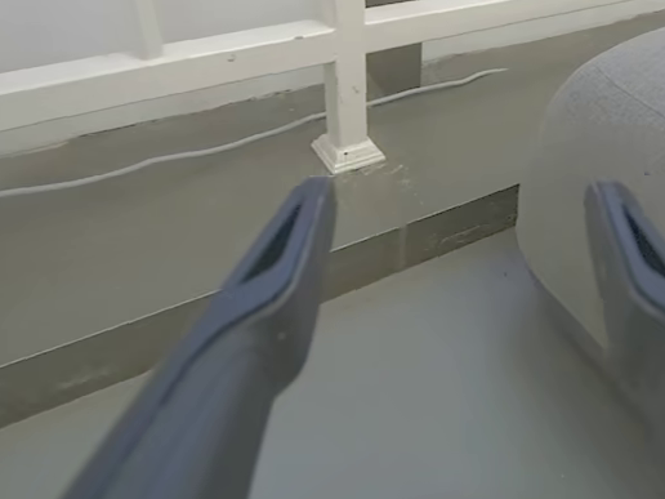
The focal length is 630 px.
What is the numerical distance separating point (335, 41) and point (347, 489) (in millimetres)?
455

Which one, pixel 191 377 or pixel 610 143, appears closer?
pixel 191 377

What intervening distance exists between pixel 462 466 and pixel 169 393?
1.857ft

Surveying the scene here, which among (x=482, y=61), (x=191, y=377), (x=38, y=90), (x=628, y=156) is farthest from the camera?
(x=482, y=61)

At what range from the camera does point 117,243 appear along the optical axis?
0.721 metres

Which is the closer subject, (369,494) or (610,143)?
(610,143)

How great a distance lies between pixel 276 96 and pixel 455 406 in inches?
21.04

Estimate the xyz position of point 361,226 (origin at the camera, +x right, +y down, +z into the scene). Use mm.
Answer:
(34, -27, 724)

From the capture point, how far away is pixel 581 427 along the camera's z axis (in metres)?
0.612

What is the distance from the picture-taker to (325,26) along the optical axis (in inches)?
27.01

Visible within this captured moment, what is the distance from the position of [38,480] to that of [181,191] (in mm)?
327

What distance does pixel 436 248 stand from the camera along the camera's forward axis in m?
0.770

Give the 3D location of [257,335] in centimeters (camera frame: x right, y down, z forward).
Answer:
(-0.9, 1.1, 8.6)

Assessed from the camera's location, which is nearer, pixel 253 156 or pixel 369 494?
pixel 369 494

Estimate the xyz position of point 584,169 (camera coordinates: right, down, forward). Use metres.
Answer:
(0.209, -0.065, 0.495)

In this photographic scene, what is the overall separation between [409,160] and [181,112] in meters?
0.337

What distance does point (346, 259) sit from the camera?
70.9 centimetres

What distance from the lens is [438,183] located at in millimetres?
773

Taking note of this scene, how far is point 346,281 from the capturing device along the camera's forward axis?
732 millimetres

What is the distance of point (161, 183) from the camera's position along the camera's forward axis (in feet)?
2.614

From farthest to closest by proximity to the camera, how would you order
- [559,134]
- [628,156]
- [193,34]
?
[193,34]
[559,134]
[628,156]

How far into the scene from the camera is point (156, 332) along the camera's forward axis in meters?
0.660

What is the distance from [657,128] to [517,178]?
33.6cm
